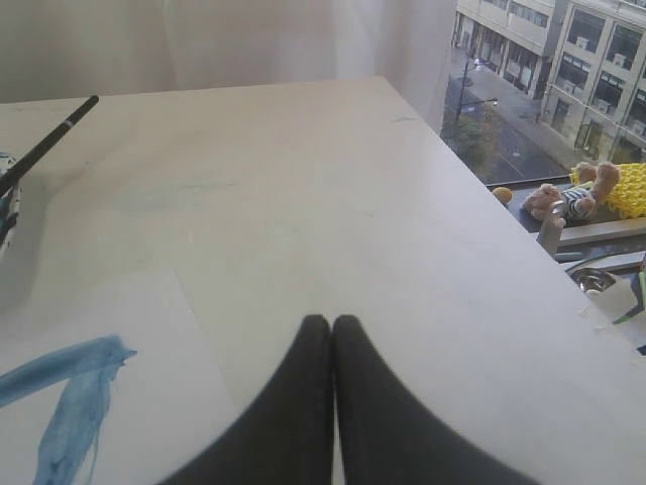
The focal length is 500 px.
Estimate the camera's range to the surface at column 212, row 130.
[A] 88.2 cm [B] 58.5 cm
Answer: B
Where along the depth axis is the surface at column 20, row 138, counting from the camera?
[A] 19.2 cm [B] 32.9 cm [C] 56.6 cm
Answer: C
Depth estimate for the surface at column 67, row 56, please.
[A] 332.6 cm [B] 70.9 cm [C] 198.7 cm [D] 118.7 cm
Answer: B
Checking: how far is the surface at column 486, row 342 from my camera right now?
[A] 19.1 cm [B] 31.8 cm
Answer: B
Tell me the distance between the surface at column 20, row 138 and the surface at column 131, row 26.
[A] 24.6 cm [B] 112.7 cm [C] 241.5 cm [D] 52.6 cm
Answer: A
